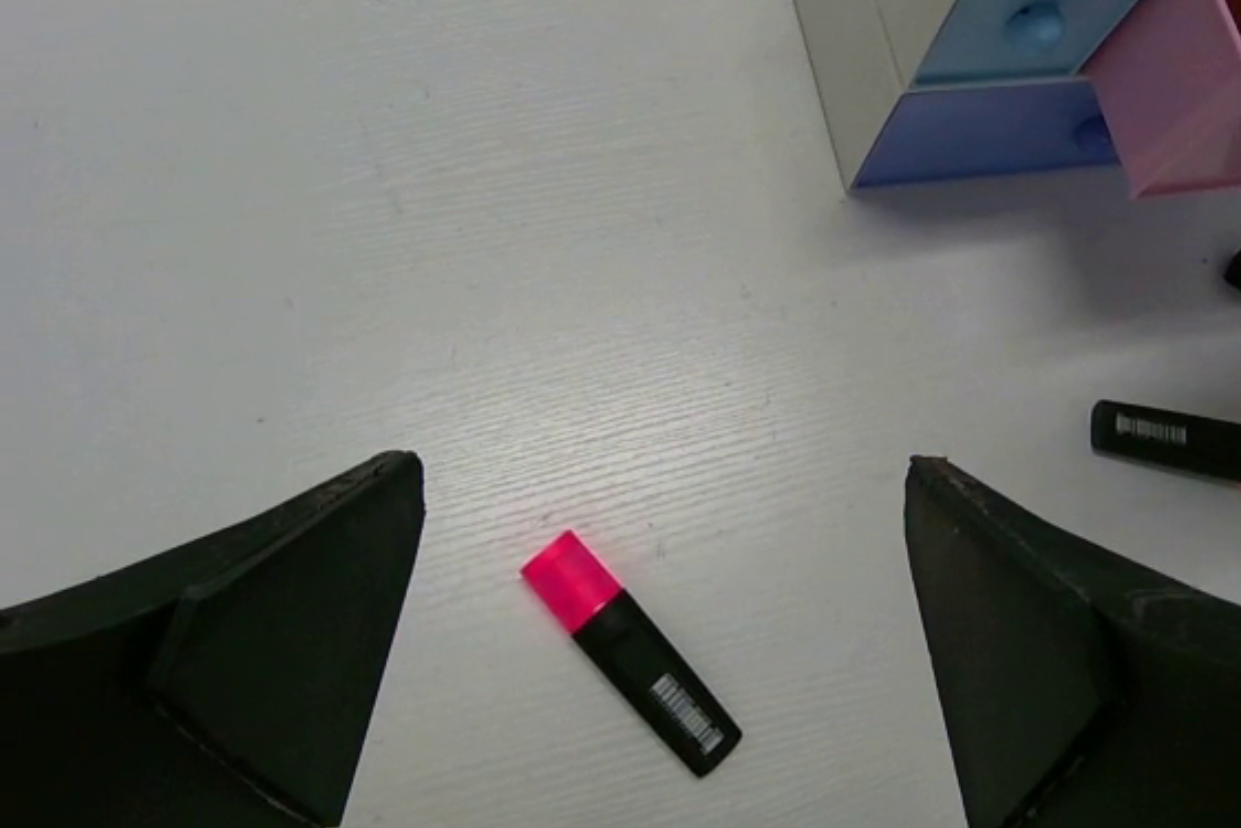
spatial distance the pink-ended marker near (577, 588) to the blue drawer near (1043, 3) (cm) ... 27.5
the pink-ended marker longest dimension (cm) ... 10.3
gripper opening for the pink-ended marker (cm) ... 2.6
depth reading for the blue drawer near (1043, 3) (cm) ... 30.8
